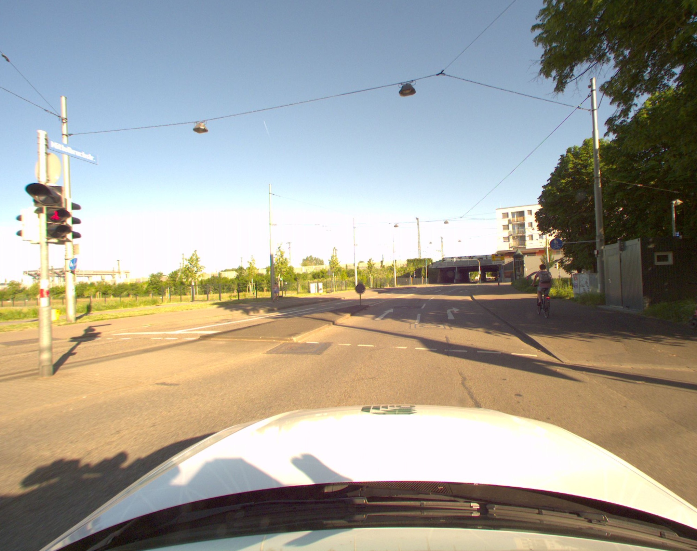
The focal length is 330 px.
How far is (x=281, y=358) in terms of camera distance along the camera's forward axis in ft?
22.2

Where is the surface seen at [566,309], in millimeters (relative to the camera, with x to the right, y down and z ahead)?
(9024, 1387, 12717)

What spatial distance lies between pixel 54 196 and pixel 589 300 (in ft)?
58.6

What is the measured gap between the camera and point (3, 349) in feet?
37.3

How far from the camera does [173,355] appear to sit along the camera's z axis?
7.58 m

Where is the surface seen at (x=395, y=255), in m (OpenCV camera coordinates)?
(9.72, -3.84, 65.02)

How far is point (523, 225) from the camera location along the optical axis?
73.2m

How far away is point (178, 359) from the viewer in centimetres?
711

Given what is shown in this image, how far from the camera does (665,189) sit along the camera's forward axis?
19.1m

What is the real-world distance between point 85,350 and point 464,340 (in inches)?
382

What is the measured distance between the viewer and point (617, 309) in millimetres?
11811

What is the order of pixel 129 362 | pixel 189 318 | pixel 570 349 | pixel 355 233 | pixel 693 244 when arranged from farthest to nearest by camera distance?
1. pixel 355 233
2. pixel 189 318
3. pixel 693 244
4. pixel 129 362
5. pixel 570 349

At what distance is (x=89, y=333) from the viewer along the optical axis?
46.3 feet

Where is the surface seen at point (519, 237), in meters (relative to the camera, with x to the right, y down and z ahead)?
(40.28, -8.70, 73.70)

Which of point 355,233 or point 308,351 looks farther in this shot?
point 355,233

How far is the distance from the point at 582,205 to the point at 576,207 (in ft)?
1.56

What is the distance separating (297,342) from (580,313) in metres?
10.3

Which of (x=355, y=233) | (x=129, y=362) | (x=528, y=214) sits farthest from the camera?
(x=528, y=214)

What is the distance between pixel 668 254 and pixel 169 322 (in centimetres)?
2100

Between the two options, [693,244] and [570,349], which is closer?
[570,349]

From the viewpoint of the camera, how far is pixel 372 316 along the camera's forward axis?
573 inches

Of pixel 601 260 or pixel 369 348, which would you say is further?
pixel 601 260

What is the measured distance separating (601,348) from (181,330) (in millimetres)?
14249
